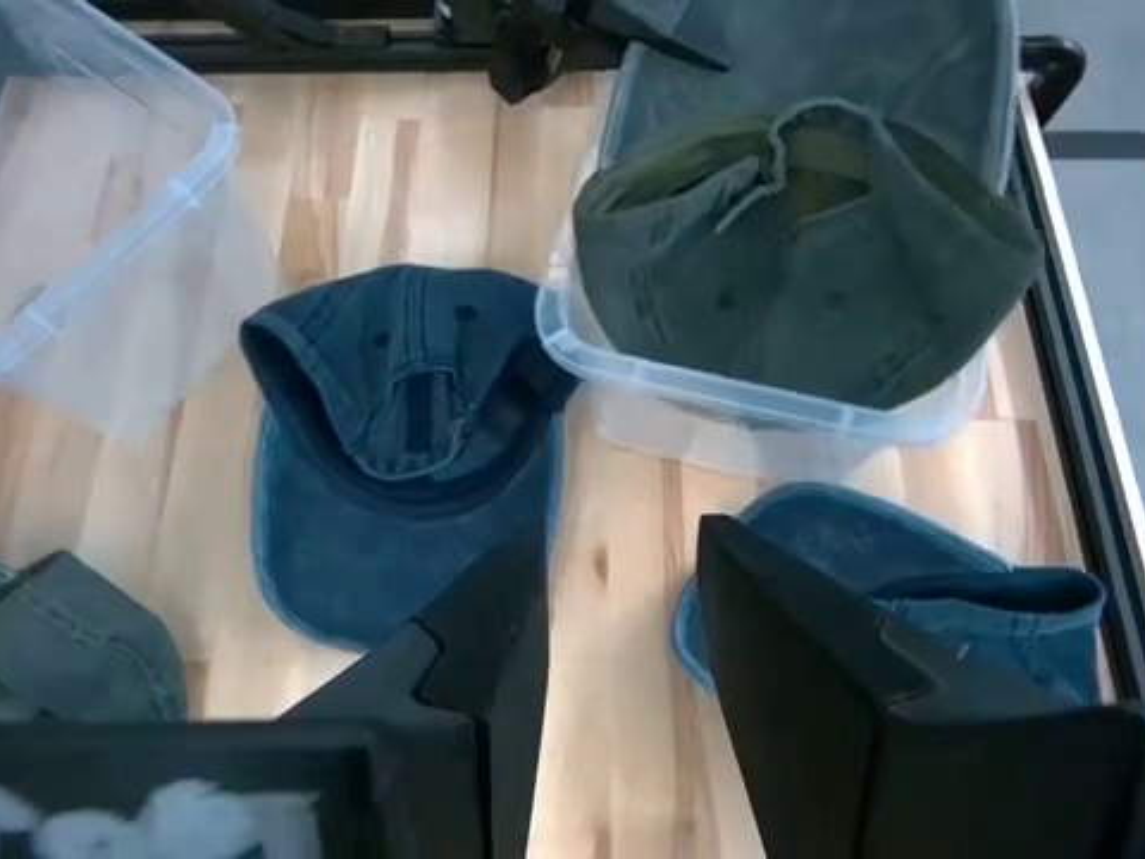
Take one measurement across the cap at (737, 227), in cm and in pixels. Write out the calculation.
Actual span ≈ 18.3 cm
Edge pixels: (580, 192), (1022, 291)
Span in the image = √((1022 − 580)² + (291 − 192)²) = 453 px
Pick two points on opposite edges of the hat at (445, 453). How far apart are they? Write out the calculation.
Actual span ≈ 16.2 cm
Edge pixels: (256, 464), (558, 447)
Span in the image = √((558 − 256)² + (464 − 447)²) = 302 px
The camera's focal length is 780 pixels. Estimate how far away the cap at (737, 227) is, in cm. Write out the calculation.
Distance from the camera = focal length × actual span ÷ span in the image = 780 × 18.3 ÷ 453 = 31.5 cm
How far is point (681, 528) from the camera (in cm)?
45.0
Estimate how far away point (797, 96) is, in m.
0.364
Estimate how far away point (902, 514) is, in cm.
40.7
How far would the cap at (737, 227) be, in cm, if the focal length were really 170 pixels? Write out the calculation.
Distance from the camera = focal length × actual span ÷ span in the image = 170 × 18.3 ÷ 453 = 6.9 cm
